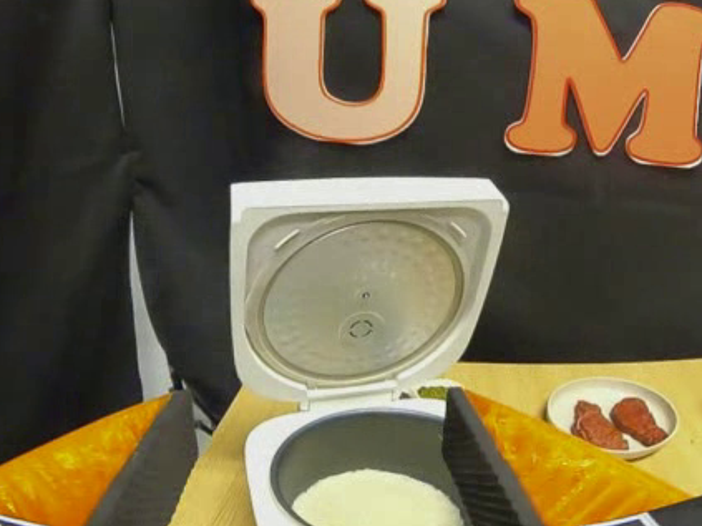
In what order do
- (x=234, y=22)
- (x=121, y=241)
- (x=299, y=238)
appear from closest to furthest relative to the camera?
(x=299, y=238)
(x=234, y=22)
(x=121, y=241)

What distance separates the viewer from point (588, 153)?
2.626ft

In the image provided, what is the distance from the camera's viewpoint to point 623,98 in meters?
0.749

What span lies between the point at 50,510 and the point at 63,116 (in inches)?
33.29

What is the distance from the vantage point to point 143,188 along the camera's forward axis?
984mm

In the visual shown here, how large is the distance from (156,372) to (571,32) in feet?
3.811

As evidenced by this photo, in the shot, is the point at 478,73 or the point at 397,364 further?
the point at 478,73

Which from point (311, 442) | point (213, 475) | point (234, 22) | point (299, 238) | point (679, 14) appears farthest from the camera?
point (234, 22)

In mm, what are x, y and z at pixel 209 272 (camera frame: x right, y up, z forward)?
(-293, -28, 1083)

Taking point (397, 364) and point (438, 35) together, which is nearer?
point (397, 364)

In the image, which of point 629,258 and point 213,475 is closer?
point 213,475

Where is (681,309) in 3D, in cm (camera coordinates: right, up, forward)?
(62.7, -12.4, 87.2)

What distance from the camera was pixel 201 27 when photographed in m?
0.854

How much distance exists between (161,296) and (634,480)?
42.48 inches

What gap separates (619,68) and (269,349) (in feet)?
2.364

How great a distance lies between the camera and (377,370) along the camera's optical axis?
1.732 feet

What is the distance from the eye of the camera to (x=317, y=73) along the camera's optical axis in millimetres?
841

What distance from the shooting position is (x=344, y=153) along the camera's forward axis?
894 mm

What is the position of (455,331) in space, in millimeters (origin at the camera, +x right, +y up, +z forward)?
(103, -78, 513)

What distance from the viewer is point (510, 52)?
75.8 cm

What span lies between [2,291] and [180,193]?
1.437ft

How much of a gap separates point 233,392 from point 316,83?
0.811m

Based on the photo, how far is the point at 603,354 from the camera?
93.3 cm
